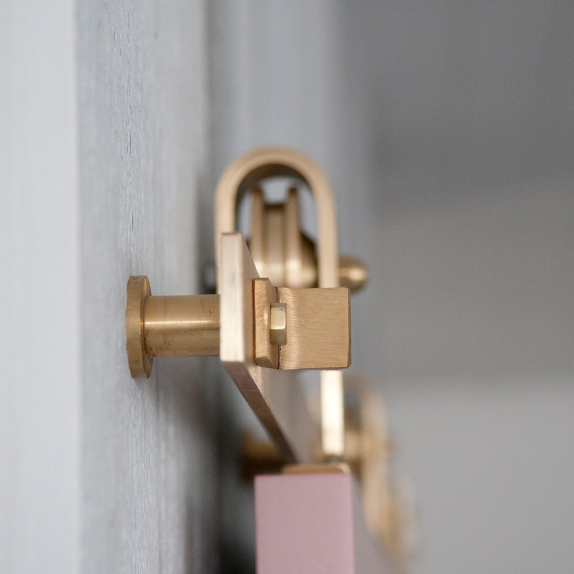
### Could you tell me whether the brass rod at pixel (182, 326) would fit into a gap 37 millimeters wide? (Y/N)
Y

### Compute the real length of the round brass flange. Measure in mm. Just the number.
32

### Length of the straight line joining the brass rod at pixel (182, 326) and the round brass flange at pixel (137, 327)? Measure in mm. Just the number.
15

